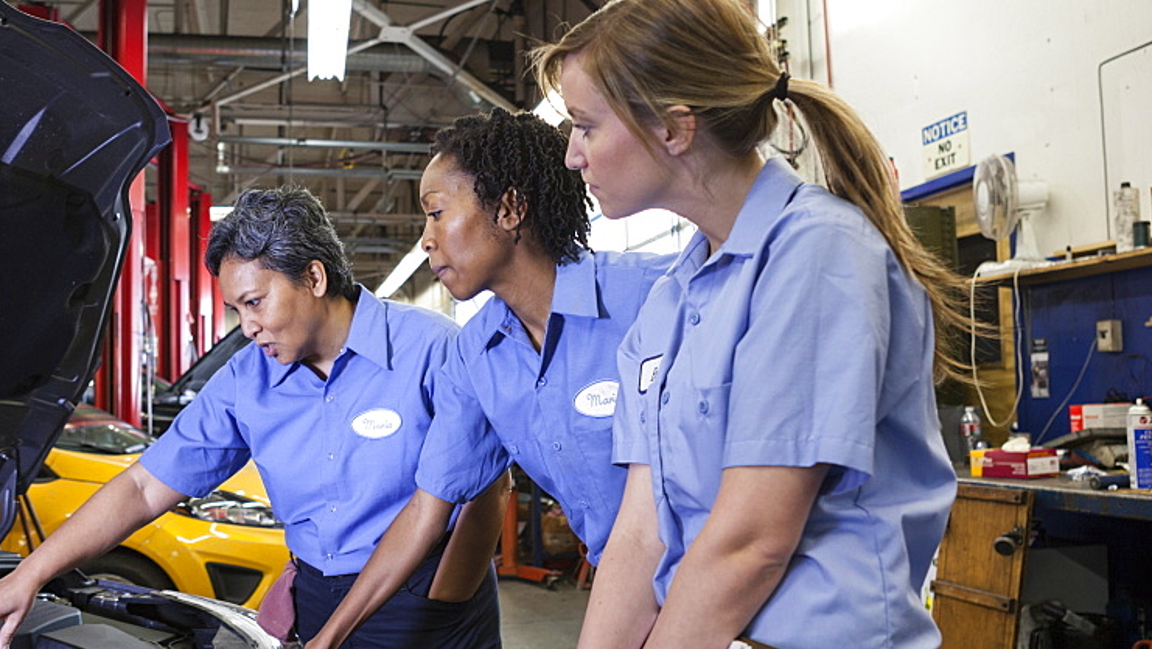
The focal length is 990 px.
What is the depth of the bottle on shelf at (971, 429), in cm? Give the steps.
Endpoints: (962, 408), (968, 456)
Actual size ≈ 19.3 cm
Size in pixels = √((968 − 962)² + (456 − 408)²) = 48 px
Depth = focal length × actual size / size in pixels = 990 × 19.3 / 48 = 398.1 cm
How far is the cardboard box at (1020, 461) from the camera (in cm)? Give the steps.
Endpoints: (970, 463), (1060, 463)
Actual size ≈ 29.7 cm
Size in pixels = 1060 − 970 = 90 px
Depth = focal length × actual size / size in pixels = 990 × 29.7 / 90 = 326.7 cm
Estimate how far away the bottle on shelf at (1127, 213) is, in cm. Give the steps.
Endpoints: (1125, 181), (1125, 251)
Actual size ≈ 23.8 cm
Size in pixels = 251 − 181 = 70 px
Depth = focal length × actual size / size in pixels = 990 × 23.8 / 70 = 336.6 cm
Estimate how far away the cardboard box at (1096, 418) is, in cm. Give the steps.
Endpoints: (1068, 408), (1132, 404)
Actual size ≈ 22.4 cm
Size in pixels = √((1132 − 1068)² + (408 − 404)²) = 64 px
Depth = focal length × actual size / size in pixels = 990 × 22.4 / 64 = 346.5 cm
